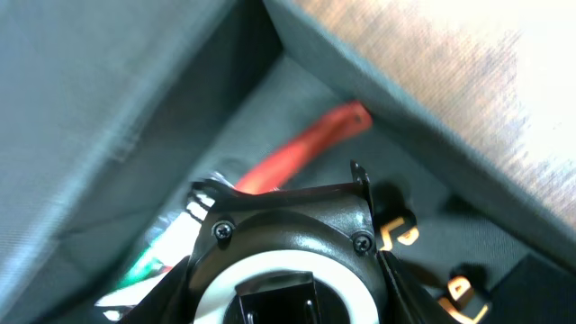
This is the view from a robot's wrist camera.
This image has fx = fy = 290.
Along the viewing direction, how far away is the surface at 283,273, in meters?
Approximately 0.065 meters.
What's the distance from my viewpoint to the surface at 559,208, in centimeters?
15.6 centimeters from the camera.
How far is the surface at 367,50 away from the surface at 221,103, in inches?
roughly 3.4 inches
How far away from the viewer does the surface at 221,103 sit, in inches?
The camera is 5.7 inches from the surface at 221,103.
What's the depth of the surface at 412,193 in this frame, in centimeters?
16.2 centimeters or so.
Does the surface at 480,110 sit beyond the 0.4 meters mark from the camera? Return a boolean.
false
